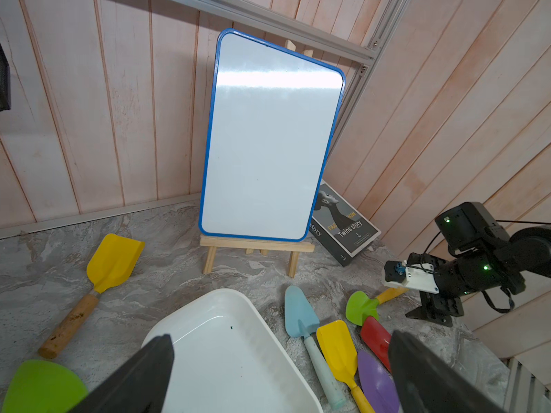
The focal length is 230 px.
[request] Judging from the image, how far is the green shovel at (360, 307) from the storage box at (186, 314)?
(1) 24.8cm (2) 35.7cm
[reply] 2
[request] What's the depth of the green shovel at (360, 307) in this frame?
(1) 49.5cm (2) 23.3cm (3) 5.2cm (4) 11.0cm
[reply] 1
[request] The surface at (41, 138) from the surface at (70, 89), distance?
(1) 2.6cm (2) 4.8cm (3) 8.7cm
[reply] 3
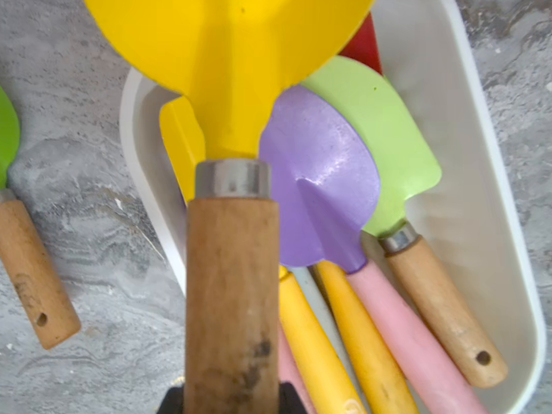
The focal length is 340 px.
[request] Judging from the image, how far is the pale green shovel at (376, 126) from the storage box at (476, 236)?
(1) 61.7cm (2) 16.0cm (3) 31.4cm (4) 8.1cm
[reply] 4
[request] What's the depth of the storage box at (476, 236) in this frame?
(1) 44.1cm (2) 20.2cm
[reply] 2
[request] The surface at (2, 333) from the surface at (36, 2), distance?
(1) 6.9cm (2) 18.7cm (3) 30.7cm (4) 11.4cm
[reply] 2
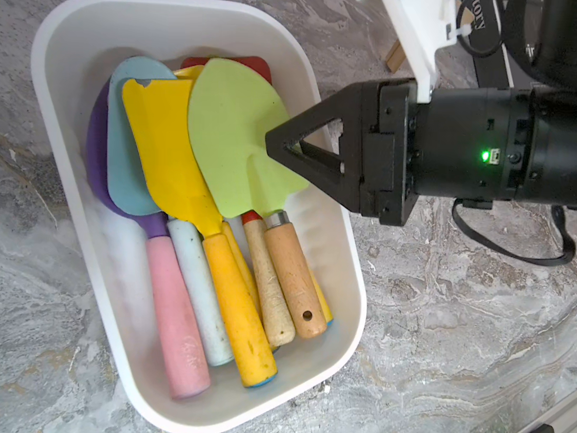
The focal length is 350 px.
[request] Judging from the image, how far is the storage box at (199, 405) from the counter at (450, 339)?
(1) 27.4cm (2) 14.5cm
[reply] 1
[request] What's the depth of the counter at (450, 339) in this frame?
(1) 24.5cm (2) 36.3cm
[reply] 2
[request] The surface at (460, 259) from the surface at (476, 277), distance?
(1) 3.4cm (2) 7.0cm
[reply] 1
